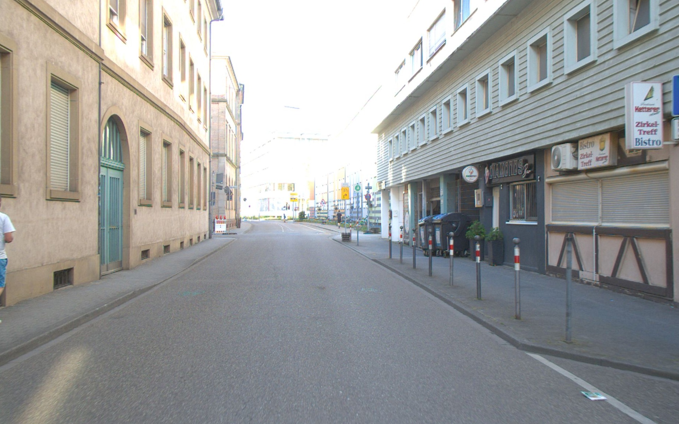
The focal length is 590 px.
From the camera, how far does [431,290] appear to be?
1216 centimetres

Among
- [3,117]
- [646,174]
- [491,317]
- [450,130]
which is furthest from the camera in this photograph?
[450,130]

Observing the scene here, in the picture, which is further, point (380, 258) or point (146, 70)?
point (380, 258)

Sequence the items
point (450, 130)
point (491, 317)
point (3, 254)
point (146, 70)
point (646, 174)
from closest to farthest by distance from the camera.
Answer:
point (3, 254) → point (491, 317) → point (646, 174) → point (146, 70) → point (450, 130)

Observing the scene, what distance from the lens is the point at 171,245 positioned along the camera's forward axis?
2165cm

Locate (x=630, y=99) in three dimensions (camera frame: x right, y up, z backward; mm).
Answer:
(4592, 1694, -9270)

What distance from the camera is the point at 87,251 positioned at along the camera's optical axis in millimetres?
12935

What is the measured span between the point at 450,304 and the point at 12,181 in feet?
24.9

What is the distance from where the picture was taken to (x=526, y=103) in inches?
577

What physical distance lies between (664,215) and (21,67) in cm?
1101

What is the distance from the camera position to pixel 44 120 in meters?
10.7

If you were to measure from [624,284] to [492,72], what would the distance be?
25.7 feet

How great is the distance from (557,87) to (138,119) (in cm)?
1154

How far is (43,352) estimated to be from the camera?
7086 mm

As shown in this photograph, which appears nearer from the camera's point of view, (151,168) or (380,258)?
(151,168)

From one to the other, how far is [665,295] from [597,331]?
2.73 metres

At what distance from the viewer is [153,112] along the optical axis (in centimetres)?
1909

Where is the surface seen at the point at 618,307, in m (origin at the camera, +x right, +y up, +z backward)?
(4.63, -1.51, -9.80)

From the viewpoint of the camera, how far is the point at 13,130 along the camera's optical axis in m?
9.59

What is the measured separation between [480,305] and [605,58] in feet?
16.7

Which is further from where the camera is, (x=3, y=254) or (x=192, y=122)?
(x=192, y=122)

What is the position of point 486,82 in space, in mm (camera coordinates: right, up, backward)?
(4457, 3731, -17832)

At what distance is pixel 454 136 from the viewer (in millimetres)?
20616
